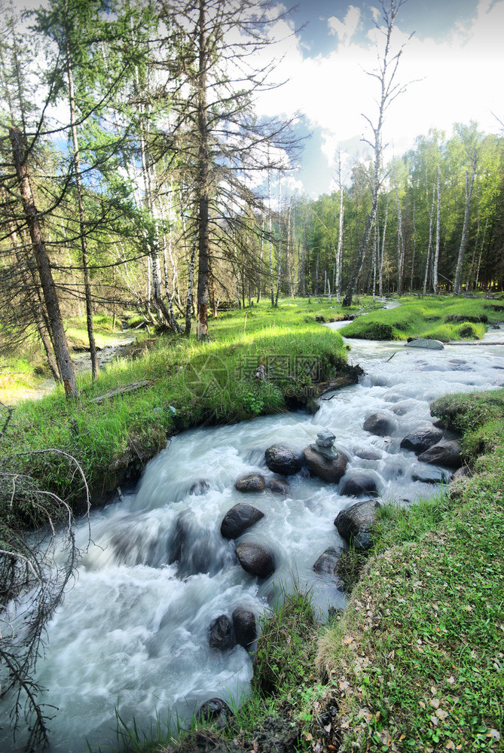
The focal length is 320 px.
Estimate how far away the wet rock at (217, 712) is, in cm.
264.3
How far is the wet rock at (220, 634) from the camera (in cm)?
344.3
